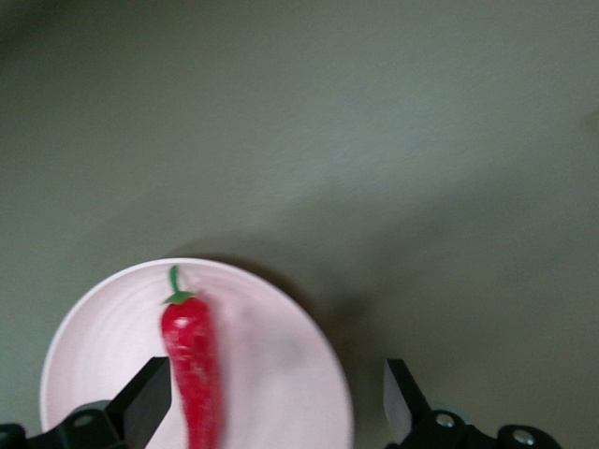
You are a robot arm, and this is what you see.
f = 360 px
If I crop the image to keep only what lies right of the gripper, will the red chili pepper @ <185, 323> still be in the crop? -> no
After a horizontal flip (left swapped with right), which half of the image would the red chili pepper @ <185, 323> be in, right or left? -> right
